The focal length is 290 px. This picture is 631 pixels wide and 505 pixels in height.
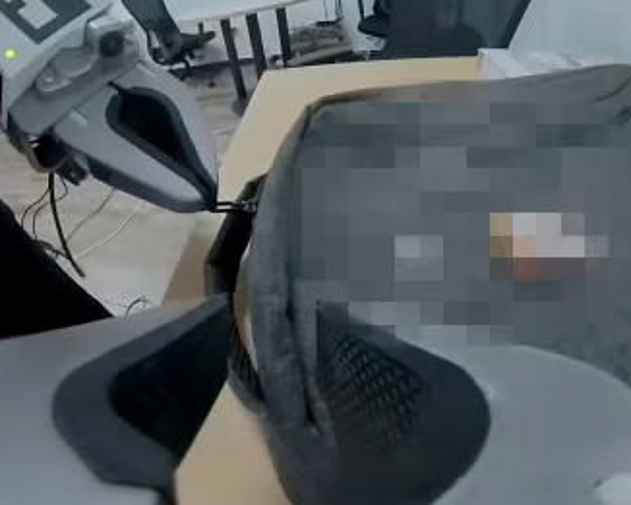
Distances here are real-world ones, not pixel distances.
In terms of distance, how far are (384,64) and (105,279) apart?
1.289 meters

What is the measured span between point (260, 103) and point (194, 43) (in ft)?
7.165

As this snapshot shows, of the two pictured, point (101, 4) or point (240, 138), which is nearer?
point (101, 4)

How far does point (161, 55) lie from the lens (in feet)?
5.629

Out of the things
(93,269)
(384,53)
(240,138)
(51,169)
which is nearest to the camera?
(51,169)

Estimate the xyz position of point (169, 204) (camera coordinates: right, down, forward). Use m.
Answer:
(-0.086, -0.025, 0.159)

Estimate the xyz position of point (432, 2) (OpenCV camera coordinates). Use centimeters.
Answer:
(40.3, -73.3, 66.7)

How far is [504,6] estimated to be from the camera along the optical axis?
0.528 metres

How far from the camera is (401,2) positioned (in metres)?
0.743

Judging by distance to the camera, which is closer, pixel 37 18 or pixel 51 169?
pixel 37 18

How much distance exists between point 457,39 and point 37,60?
0.981 meters

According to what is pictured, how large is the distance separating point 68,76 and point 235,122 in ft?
5.737

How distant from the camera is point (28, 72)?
89 millimetres

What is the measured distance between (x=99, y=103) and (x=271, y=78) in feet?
1.285

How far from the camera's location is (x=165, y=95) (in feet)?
0.531

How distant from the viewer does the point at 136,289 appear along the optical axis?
107.3cm

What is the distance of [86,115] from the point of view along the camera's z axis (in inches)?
5.04

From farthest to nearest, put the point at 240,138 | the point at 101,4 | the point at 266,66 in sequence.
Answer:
the point at 266,66, the point at 240,138, the point at 101,4

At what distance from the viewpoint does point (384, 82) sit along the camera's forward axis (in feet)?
1.319

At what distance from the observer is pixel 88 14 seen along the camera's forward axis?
103mm

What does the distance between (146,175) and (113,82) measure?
0.243ft

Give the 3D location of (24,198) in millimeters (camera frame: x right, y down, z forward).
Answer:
(-1897, -207, 1365)
